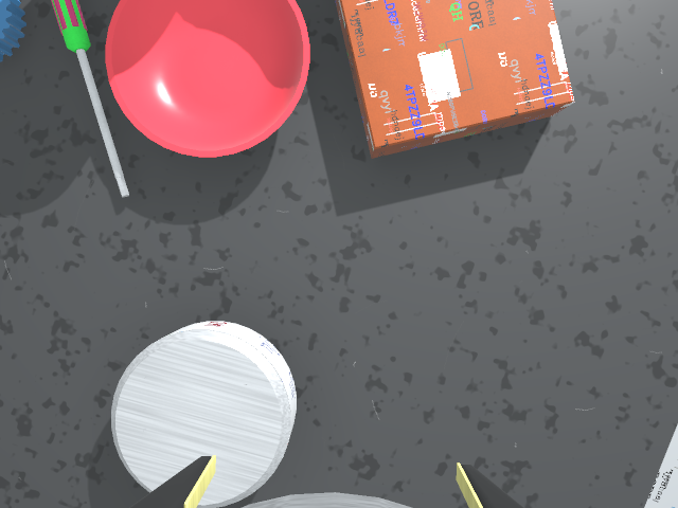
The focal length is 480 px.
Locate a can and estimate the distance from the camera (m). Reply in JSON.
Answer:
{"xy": [206, 410], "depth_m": 0.224}

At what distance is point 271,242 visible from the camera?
257mm

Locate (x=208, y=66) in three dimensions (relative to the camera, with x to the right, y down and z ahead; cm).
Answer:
(-6.8, -9.8, 25.1)

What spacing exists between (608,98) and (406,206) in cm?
11.9

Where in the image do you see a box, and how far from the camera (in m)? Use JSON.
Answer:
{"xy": [451, 68], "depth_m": 0.228}

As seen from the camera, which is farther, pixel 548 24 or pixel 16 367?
pixel 16 367

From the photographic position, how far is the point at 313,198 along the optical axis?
25.6 centimetres

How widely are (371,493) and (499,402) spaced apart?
0.08 m

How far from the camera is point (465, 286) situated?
0.26 m

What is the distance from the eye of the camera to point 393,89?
0.23 meters

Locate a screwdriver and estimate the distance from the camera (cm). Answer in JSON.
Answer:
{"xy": [79, 46], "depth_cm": 24.7}

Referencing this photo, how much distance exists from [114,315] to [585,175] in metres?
0.26

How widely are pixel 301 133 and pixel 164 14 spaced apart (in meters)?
0.09

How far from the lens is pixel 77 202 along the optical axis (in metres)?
0.26

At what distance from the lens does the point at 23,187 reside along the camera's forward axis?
258 mm

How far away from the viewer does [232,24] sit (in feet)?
0.82

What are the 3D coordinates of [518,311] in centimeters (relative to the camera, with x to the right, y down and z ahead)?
(9.5, 3.0, 25.6)

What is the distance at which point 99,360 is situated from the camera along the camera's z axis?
0.851 ft

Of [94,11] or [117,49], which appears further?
[94,11]

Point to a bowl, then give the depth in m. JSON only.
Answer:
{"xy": [208, 70], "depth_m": 0.252}
